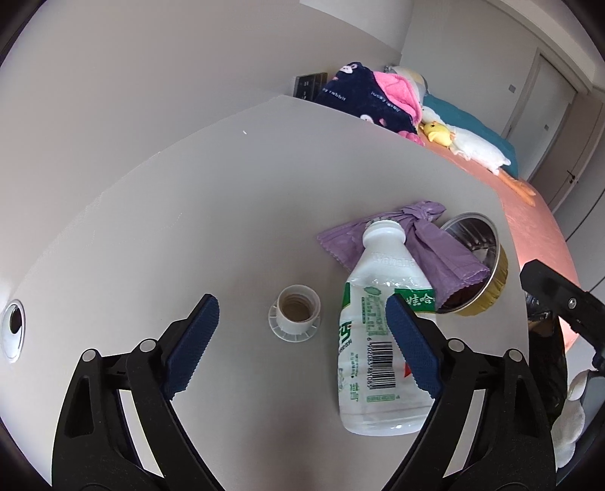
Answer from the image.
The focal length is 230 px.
(1) Depth to the grey table at pixel column 170, row 234, please. Measure in cm.
Solution: 16.6
(2) How much is the distance from the white bottle cap at pixel column 295, row 314 to the white plastic bottle at pixel column 378, row 340? Measure in cm.
Solution: 4.9
(3) Between the crumpled purple bag at pixel column 416, row 242 and the grey table at pixel column 170, row 234, what's the distance? Measure in cm.
Solution: 19.6
